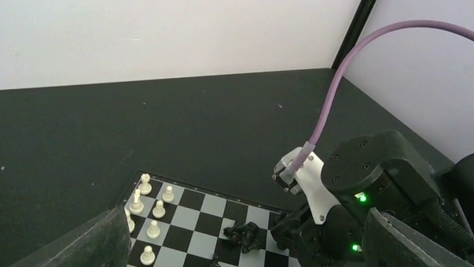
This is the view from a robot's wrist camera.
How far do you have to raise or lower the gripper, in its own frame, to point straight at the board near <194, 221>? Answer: down 22.2cm
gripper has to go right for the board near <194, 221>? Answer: no
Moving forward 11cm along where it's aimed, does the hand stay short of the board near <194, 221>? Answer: yes
